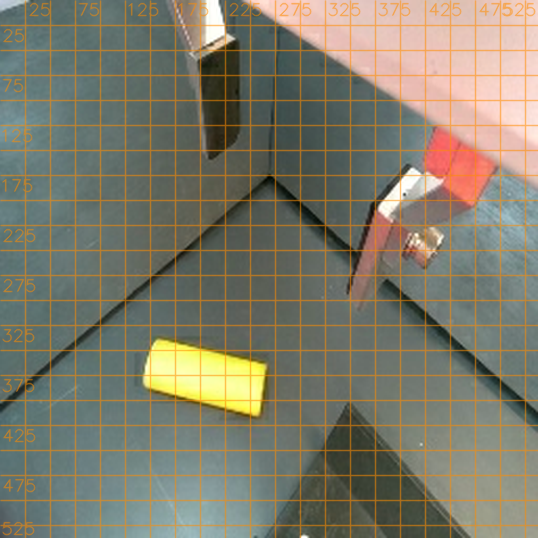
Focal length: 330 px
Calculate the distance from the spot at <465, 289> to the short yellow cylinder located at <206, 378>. Around 0.242 m
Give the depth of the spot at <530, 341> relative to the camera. Around 0.277 m
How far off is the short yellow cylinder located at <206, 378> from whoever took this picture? Around 0.272 m
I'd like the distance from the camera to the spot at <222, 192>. Around 0.376 m
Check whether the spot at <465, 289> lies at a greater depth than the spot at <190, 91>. No
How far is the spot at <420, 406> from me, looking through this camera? Around 0.285 m
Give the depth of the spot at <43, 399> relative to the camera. Around 0.286 m
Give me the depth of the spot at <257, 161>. Around 0.399 m
